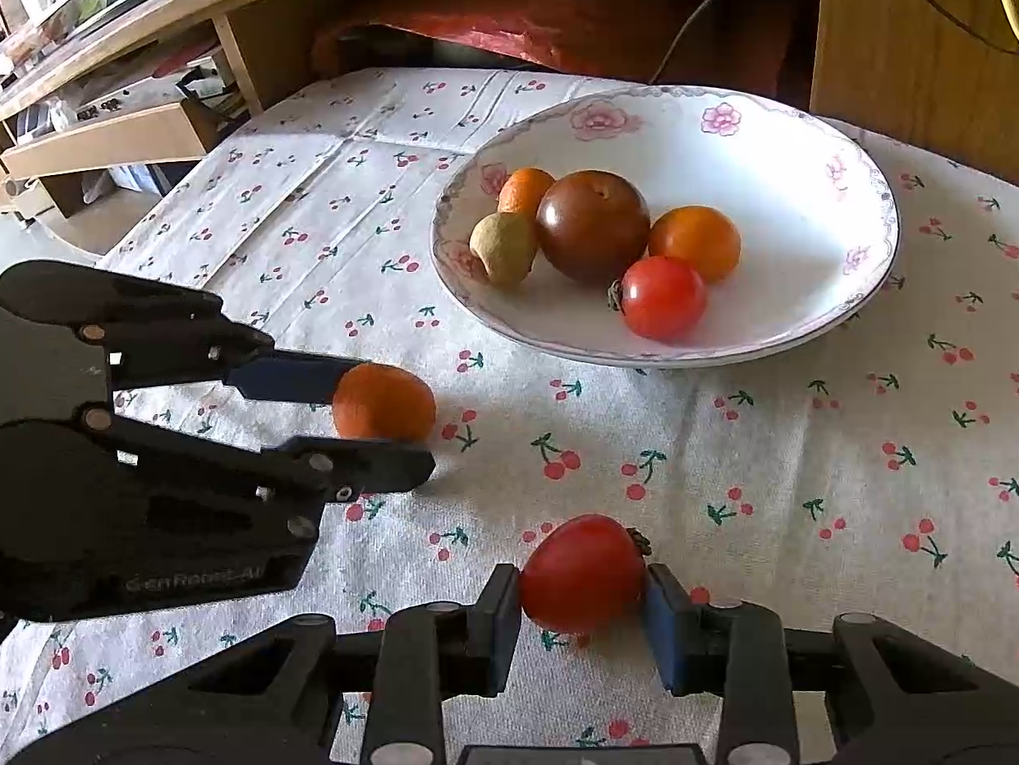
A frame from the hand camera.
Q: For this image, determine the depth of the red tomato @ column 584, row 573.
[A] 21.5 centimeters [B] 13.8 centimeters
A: B
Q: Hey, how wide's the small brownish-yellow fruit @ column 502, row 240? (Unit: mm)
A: 23 millimeters.
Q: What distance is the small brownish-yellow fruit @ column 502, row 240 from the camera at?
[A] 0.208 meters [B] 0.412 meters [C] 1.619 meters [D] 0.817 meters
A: A
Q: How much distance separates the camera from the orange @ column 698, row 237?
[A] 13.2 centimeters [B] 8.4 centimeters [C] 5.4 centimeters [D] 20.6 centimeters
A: D
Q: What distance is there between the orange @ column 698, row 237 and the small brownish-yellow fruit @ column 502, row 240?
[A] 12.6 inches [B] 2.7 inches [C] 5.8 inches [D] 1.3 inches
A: B
